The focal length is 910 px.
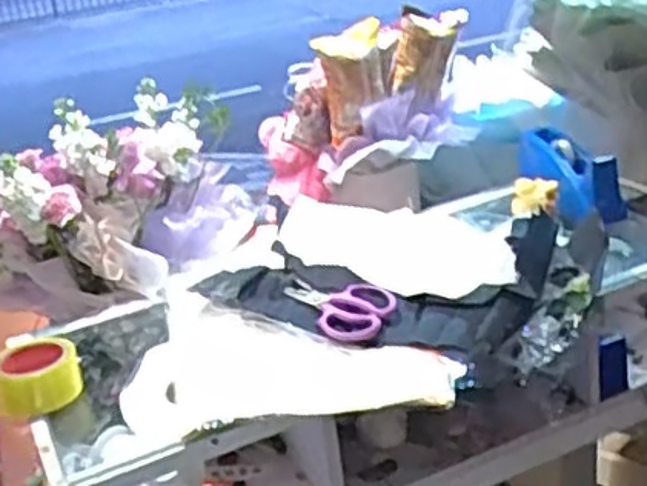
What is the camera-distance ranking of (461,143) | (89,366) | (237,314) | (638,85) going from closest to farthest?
(237,314) < (89,366) < (638,85) < (461,143)

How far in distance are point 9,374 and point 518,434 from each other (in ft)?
2.163

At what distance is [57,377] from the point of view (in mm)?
1088

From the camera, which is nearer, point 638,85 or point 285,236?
point 285,236

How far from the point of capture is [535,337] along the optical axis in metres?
1.035

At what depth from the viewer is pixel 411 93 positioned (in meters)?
1.758

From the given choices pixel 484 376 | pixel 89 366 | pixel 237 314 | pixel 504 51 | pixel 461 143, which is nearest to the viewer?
pixel 484 376

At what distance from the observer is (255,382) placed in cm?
110.1

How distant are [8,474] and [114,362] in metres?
0.971

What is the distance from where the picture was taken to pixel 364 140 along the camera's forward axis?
5.666 ft

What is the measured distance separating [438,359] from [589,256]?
25.4 centimetres

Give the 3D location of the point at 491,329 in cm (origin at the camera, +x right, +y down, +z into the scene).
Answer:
(19.0, 9.9, 103.5)

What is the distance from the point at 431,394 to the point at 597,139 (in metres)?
0.881

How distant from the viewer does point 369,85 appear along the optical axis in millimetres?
1686

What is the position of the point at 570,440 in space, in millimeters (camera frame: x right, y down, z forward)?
(332, 265, 1223)

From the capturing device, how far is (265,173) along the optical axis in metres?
1.748

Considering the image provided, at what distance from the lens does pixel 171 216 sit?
1423 mm

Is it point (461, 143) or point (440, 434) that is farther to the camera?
point (461, 143)

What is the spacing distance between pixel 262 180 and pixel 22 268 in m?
0.522

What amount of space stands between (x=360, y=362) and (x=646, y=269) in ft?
1.330

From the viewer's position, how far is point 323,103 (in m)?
1.708

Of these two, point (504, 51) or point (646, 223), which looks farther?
point (504, 51)

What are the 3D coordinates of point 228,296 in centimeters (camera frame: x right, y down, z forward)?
(-12.2, 6.8, 117.2)
